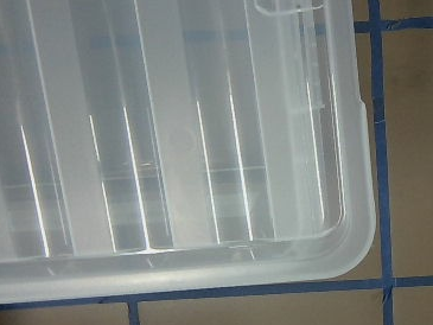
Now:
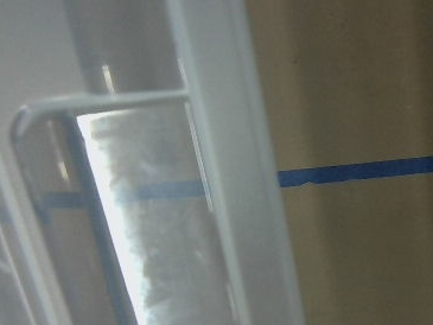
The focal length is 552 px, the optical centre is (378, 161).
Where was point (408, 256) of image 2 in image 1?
out of view
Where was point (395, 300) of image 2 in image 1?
out of view
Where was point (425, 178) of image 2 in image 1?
out of view
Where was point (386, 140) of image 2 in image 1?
out of view
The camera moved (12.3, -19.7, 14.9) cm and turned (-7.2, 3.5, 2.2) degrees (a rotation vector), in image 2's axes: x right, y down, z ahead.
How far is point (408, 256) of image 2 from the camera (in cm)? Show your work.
In image 1: out of view, so can't triangulate
Depth by eye ≈ 33.6 cm
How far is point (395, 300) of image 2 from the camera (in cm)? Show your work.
In image 1: out of view, so can't triangulate
Depth by eye ≈ 34.5 cm
